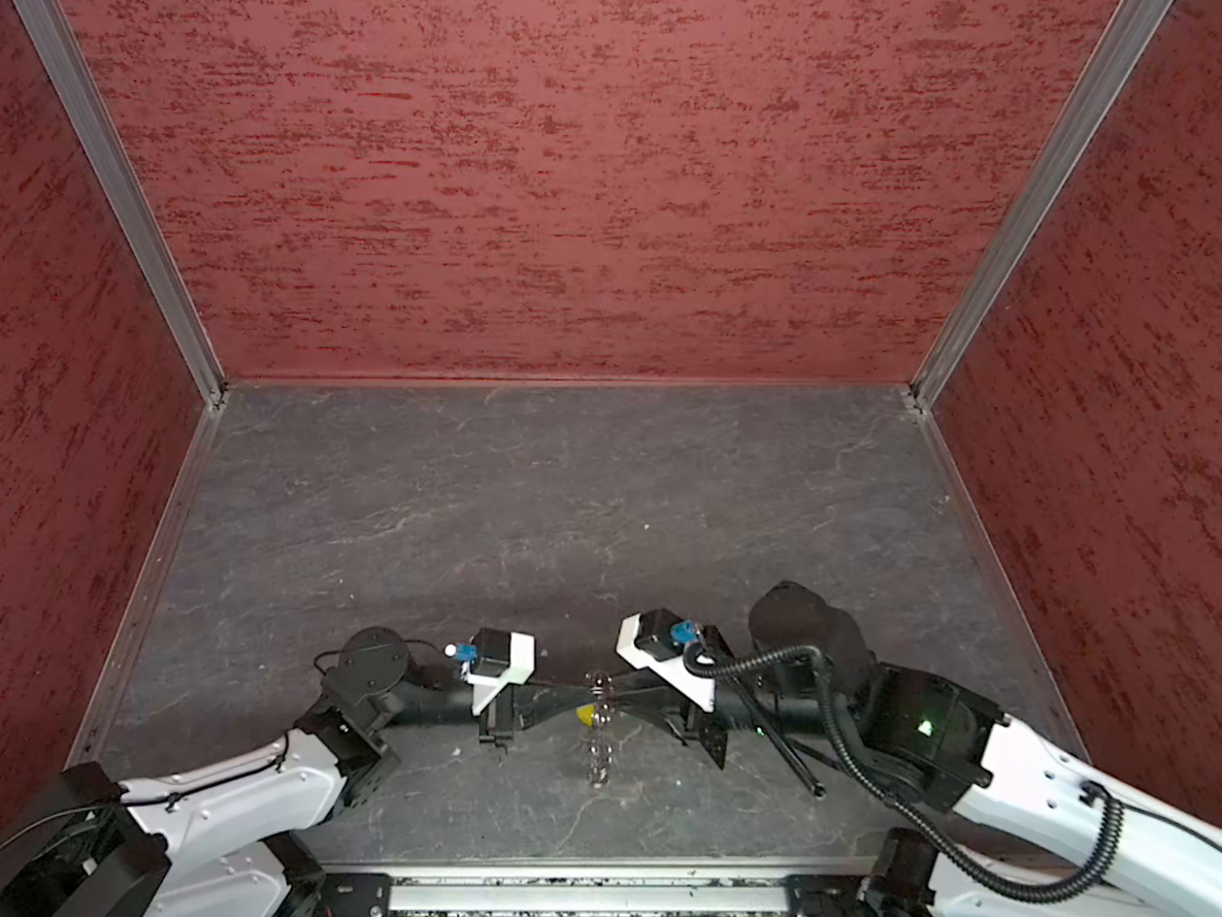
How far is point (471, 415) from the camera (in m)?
1.200
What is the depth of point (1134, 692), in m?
0.843
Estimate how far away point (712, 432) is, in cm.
118.4
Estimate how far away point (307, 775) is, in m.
0.581
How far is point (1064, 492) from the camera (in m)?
0.957
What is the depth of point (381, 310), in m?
1.156
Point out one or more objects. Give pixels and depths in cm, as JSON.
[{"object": "aluminium front rail", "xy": [754, 910], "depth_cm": 76.6}]
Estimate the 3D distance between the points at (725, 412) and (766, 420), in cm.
6.6
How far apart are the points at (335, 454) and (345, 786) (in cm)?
61.7
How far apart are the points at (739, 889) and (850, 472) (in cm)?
61.5
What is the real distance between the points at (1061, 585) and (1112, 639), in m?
0.106
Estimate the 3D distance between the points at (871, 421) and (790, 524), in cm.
26.7
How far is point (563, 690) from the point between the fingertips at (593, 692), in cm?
3.2
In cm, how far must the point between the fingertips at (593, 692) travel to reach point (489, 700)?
10.4
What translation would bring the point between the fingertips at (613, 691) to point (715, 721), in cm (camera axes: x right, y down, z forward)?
7.4, 0.0, -7.7
